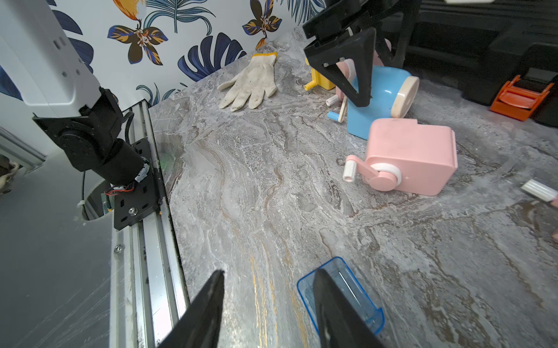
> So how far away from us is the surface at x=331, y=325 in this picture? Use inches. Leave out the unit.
2.9
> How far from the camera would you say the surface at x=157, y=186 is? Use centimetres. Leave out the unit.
33.3
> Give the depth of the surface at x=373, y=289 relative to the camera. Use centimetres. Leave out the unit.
18.3
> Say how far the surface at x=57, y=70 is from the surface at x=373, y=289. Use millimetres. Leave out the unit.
384
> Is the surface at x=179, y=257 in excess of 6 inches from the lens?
Yes
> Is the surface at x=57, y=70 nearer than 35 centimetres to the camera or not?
Yes
